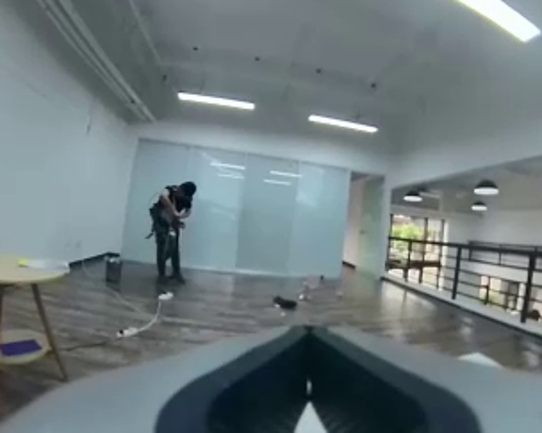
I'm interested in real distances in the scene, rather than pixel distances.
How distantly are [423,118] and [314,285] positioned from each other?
3558 mm

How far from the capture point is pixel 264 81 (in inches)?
168.71

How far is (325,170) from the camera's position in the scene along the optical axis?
197.02 inches

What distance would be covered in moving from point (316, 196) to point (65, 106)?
4103mm

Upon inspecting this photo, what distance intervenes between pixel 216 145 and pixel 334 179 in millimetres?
2269

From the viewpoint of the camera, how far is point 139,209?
4557mm

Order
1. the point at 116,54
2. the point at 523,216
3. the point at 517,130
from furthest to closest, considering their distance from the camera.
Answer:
1. the point at 523,216
2. the point at 116,54
3. the point at 517,130

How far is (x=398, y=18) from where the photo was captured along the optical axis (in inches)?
97.46

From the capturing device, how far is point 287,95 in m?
4.66

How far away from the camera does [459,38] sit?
245.8cm

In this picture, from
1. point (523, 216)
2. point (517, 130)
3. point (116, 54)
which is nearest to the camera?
point (517, 130)

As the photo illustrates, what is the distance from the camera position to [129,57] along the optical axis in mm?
3376

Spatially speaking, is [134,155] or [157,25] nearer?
[157,25]

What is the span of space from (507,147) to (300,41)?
3064mm

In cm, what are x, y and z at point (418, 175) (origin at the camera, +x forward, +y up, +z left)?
(436.1, 71.9, -260.8)

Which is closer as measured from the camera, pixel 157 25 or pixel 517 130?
pixel 517 130

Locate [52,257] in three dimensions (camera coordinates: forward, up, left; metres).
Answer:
(2.930, -0.528, 2.690)

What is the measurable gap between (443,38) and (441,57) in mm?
430

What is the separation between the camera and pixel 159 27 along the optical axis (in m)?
3.18

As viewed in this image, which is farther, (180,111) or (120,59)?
(180,111)

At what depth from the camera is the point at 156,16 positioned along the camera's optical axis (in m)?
2.96

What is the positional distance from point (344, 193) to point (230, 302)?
3.04 m

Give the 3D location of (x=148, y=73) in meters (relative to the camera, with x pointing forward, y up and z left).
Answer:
(3.956, 2.276, 2.031)
